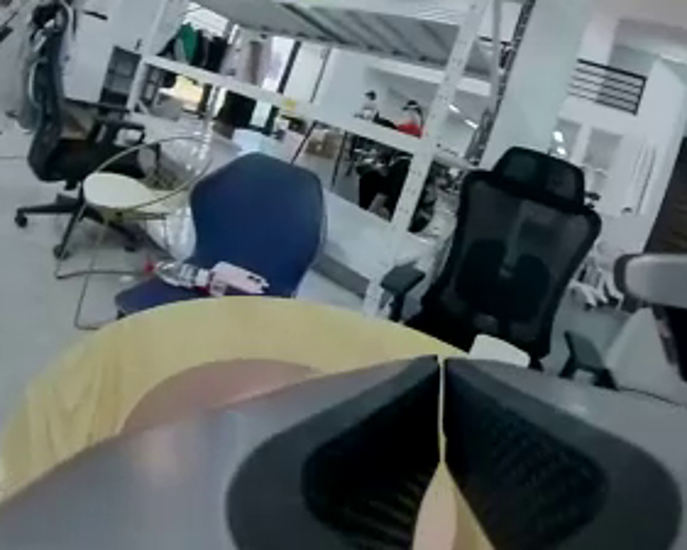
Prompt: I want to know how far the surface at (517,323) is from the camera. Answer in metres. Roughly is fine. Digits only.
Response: 1.2

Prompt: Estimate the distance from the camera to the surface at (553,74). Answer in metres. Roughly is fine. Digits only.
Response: 1.1

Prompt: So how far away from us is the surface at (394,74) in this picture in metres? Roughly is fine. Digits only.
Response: 6.3

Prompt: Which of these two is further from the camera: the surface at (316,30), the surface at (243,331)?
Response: surface at (316,30)

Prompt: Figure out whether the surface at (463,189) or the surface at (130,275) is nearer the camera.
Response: surface at (463,189)

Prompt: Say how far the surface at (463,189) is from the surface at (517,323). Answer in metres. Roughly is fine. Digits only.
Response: 0.5

